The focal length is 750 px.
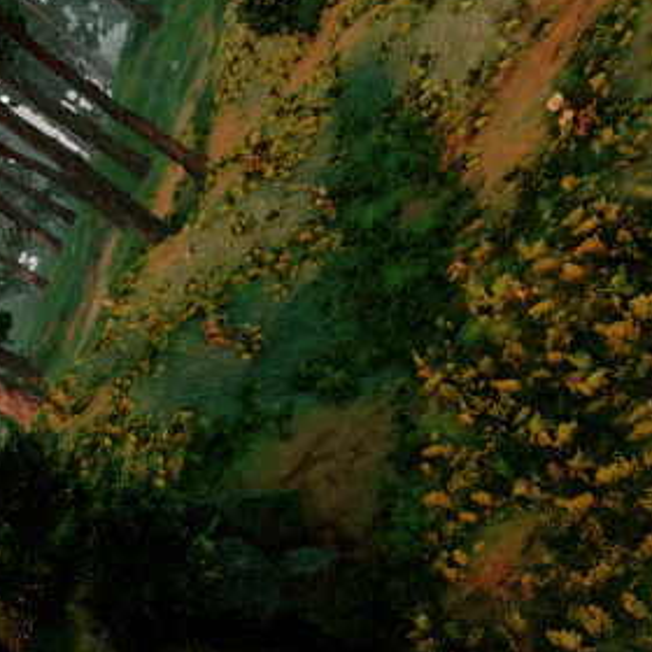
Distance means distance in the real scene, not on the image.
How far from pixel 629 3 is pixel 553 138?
2017 millimetres

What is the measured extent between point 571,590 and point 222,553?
3155 millimetres

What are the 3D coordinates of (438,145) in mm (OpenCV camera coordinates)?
(2112, -3557, 16647)

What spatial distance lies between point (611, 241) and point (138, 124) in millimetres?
23336

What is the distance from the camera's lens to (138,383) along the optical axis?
15.2 m

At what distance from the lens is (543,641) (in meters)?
6.67

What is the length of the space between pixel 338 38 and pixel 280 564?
17384mm

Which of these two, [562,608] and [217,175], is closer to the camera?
[562,608]

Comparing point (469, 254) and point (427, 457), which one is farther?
point (469, 254)

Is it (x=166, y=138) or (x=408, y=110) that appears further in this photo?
(x=166, y=138)

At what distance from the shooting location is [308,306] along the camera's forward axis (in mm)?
15917

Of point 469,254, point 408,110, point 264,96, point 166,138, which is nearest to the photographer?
point 469,254

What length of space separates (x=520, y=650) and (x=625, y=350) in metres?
3.22

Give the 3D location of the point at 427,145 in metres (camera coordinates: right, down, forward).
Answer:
(1.92, -3.63, 16.95)

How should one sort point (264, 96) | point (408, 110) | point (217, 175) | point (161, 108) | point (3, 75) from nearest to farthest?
1. point (408, 110)
2. point (217, 175)
3. point (264, 96)
4. point (3, 75)
5. point (161, 108)

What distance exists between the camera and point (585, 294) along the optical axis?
9.02 meters

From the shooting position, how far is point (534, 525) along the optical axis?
7672 mm

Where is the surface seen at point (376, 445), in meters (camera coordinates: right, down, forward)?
(0.62, 1.67, 10.34)

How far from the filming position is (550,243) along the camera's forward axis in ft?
32.2

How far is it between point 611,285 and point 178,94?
42487 millimetres

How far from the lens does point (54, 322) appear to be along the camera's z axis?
5318cm

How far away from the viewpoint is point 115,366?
1780 centimetres

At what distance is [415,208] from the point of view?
52.8ft
